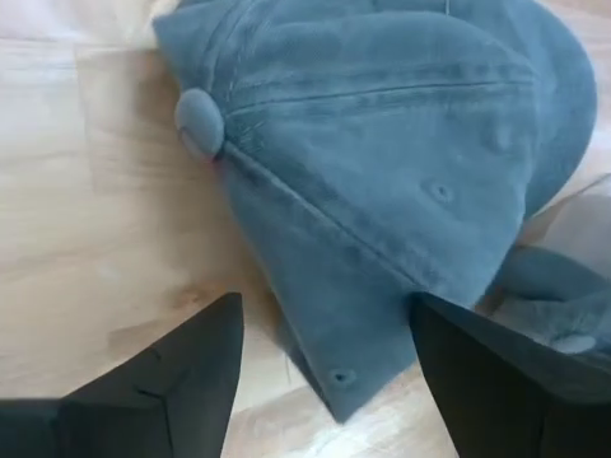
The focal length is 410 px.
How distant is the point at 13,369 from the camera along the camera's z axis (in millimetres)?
137

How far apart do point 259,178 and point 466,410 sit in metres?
0.078

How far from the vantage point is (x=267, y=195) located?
0.396ft

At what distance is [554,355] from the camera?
0.231ft

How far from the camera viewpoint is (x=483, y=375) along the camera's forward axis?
7.5 centimetres

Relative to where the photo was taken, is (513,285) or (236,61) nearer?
(236,61)

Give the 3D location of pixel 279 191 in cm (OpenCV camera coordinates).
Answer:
(-0.8, -1.1, 12.0)

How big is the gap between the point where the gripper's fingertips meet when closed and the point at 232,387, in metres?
0.032

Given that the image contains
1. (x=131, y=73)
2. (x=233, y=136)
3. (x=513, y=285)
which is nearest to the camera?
(x=233, y=136)

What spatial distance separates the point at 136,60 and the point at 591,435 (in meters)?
0.158

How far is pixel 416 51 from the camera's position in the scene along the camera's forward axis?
0.136m

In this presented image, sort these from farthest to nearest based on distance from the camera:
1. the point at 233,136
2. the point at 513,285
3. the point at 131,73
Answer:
the point at 513,285
the point at 131,73
the point at 233,136

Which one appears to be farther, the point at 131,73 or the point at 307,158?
the point at 131,73

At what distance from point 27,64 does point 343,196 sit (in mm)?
109

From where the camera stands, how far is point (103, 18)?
5.40 inches

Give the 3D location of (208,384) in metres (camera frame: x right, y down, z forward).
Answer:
(-0.018, 0.029, 0.075)

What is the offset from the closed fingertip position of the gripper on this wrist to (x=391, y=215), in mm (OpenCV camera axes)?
(21, -24, 16)

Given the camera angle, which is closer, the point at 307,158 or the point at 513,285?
the point at 307,158

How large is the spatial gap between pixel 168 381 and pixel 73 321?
105mm

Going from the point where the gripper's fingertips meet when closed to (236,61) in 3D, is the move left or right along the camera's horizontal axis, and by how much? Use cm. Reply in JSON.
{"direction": "left", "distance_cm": 2.5}

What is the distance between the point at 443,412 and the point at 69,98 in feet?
0.475

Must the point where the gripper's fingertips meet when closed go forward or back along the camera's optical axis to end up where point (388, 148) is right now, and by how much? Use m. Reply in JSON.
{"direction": "forward", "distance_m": 0.023}

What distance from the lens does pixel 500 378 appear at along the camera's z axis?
7.0cm

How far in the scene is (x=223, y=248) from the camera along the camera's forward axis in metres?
0.170

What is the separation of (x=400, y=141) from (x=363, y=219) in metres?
0.032

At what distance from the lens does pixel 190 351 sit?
0.232 ft

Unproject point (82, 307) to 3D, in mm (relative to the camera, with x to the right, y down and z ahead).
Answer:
(-81, 28, 145)
